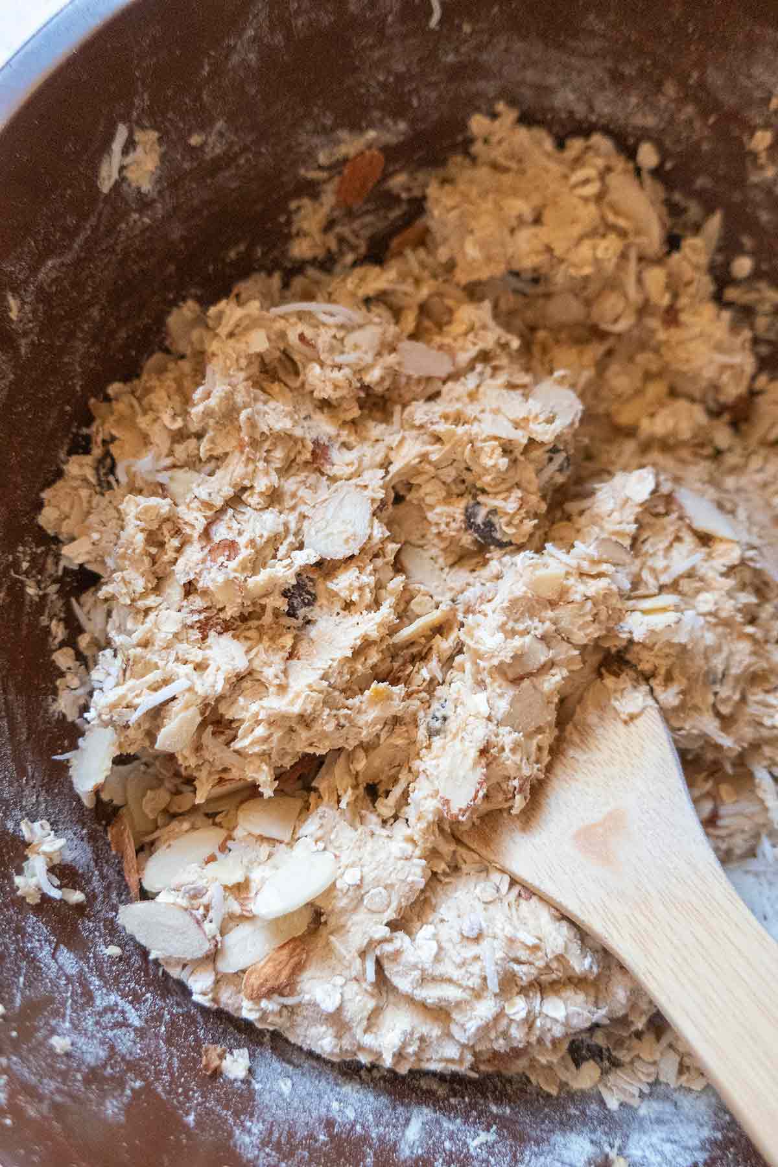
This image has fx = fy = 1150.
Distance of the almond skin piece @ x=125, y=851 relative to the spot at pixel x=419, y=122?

0.15 m

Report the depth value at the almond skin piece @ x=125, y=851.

0.22 m

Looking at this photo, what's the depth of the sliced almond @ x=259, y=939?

0.21 m

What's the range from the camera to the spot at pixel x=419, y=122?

0.23 m

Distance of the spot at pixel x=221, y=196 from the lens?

0.22 m

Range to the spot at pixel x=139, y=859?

0.22 m

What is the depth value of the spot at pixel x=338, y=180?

0.23 m

